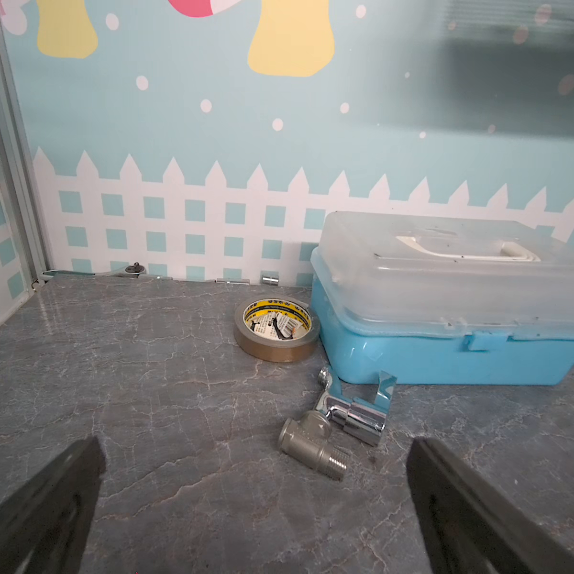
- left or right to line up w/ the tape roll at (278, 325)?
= right
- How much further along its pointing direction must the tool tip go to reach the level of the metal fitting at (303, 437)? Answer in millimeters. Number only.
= 102
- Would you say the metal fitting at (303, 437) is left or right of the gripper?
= right
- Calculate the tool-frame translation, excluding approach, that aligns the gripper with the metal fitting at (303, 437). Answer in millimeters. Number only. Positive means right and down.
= (41, 121)
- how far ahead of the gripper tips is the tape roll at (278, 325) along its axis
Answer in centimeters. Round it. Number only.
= 24
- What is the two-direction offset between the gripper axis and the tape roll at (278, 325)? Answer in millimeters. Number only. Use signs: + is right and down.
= (34, 125)
